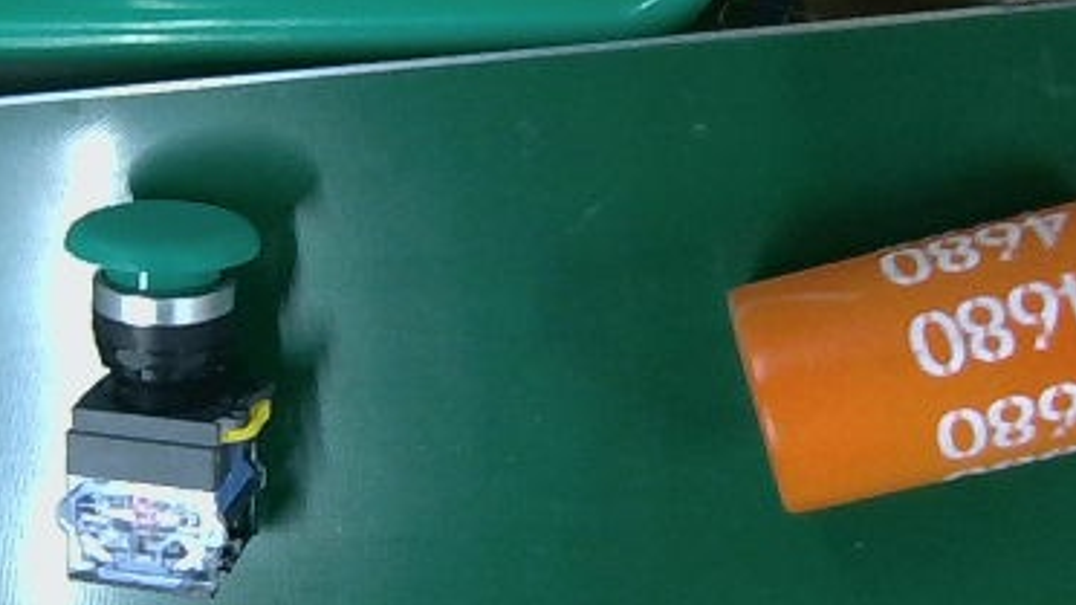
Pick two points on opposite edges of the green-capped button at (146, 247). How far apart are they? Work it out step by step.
Real size ≈ 3.7 cm
Edge pixels: (67, 247), (258, 247)
Size in the image = 258 - 67 = 191 px
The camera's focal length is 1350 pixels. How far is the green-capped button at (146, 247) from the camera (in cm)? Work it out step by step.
Distance from the camera = focal length × real size / size in the image = 1350 × 3.7 / 191 = 26.2 cm
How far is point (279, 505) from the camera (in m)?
0.300
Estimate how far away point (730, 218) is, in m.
0.280
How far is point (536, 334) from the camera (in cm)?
28.8
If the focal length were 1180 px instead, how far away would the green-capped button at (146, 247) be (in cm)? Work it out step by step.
Distance from the camera = focal length × real size / size in the image = 1180 × 3.7 / 191 = 22.9 cm
